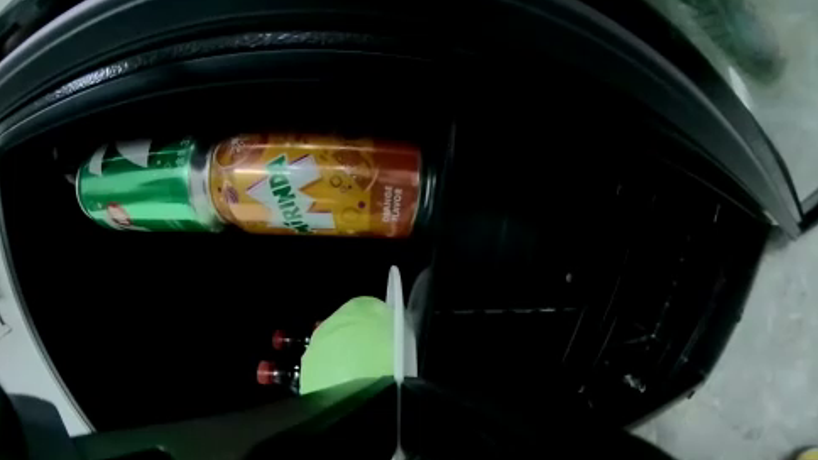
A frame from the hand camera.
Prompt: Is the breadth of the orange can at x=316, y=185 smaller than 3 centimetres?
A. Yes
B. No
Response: B

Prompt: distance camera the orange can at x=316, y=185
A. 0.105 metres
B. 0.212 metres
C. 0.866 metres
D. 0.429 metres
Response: A

